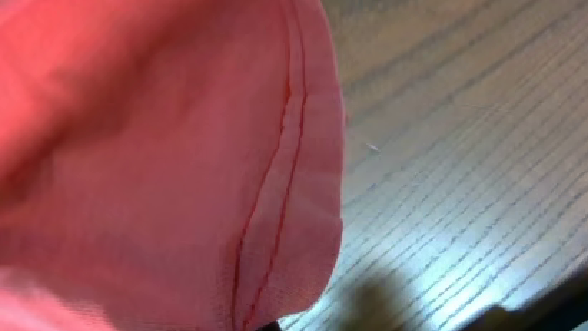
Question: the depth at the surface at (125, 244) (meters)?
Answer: about 0.245 meters

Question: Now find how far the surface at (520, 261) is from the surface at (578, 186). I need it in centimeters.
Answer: about 4.8 centimeters

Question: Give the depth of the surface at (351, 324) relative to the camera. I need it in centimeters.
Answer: about 27.7 centimeters

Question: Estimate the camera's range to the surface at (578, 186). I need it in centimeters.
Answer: about 25.5 centimeters

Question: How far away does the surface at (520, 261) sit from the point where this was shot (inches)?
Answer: about 10.4 inches

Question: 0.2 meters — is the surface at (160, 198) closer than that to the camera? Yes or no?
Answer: no

